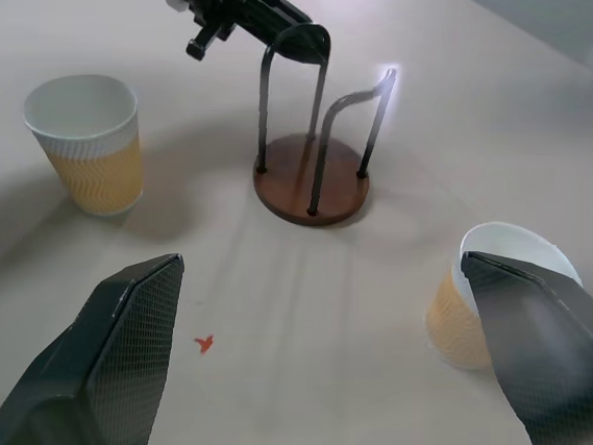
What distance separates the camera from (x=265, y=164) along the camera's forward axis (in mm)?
369

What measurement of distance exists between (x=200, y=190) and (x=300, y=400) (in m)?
0.189

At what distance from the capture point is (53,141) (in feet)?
0.859

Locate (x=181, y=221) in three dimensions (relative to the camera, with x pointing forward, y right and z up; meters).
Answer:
(0.329, -0.092, 0.001)

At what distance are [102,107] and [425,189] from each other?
288mm

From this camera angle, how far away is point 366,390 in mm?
268

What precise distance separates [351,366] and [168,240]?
16.5 cm

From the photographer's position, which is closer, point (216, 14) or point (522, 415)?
point (522, 415)

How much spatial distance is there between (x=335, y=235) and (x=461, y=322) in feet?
0.404

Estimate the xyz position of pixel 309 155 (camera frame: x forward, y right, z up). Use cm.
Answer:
(39.2, 1.2, 6.3)

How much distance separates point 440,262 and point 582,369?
0.956 ft

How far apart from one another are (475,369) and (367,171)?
0.195 meters

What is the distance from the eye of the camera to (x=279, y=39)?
29.2 centimetres

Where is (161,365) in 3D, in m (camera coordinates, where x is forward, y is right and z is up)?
(0.084, -0.028, -0.030)

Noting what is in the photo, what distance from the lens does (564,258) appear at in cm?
24.8

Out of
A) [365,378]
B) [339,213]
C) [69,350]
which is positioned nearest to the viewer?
[69,350]

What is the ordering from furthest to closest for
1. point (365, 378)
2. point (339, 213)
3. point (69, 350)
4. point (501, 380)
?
point (339, 213), point (365, 378), point (501, 380), point (69, 350)

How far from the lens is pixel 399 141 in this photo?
1.429 ft

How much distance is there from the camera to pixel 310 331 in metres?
0.288

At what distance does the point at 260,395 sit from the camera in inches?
9.99

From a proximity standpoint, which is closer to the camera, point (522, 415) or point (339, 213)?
point (522, 415)

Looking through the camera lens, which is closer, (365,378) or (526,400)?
(526,400)

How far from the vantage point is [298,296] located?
304 mm
